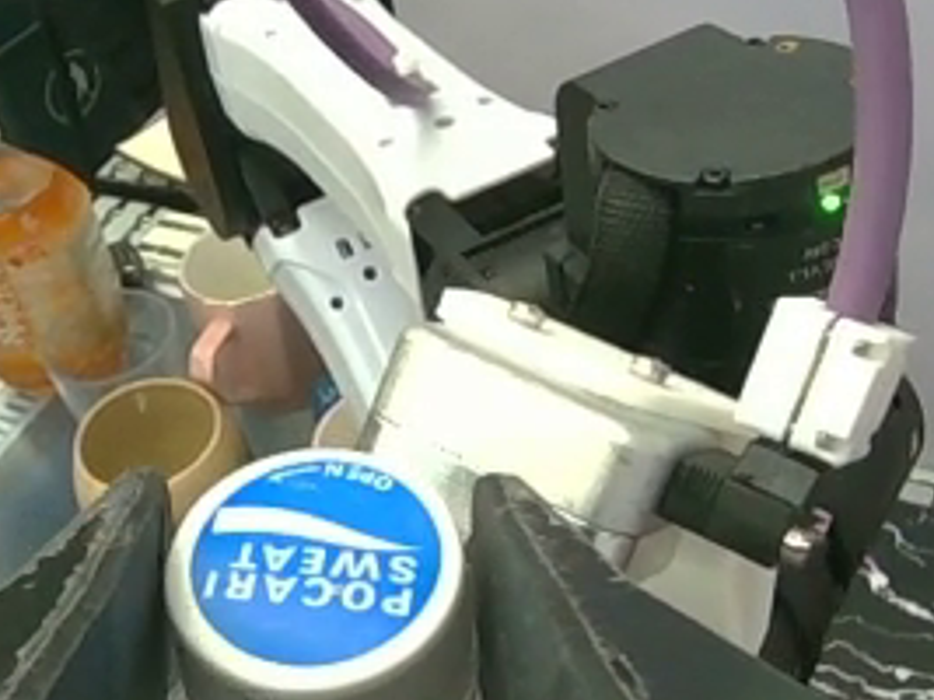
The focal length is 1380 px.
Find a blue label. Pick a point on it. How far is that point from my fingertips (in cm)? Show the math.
Where the fingertips would meet: at (308, 491), depth: about 14.9 cm
Blue label: at (323, 551), depth: about 13.0 cm
Ahead = object depth - fingertip depth = 13.0 - 14.9 = -1.9 cm
Right of the fingertips: about 0.2 cm
Down from the fingertips: about 0.3 cm
Total distance = sqrt(ahead^2 + right^2 + down^2) = sqrt((-1.9)^2 + 0.2^2 + 0.3^2) = 1.9 cm
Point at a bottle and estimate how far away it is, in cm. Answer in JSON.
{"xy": [19, 253], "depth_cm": 84.7}
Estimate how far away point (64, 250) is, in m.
0.861
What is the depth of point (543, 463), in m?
0.179
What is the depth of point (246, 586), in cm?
12.8
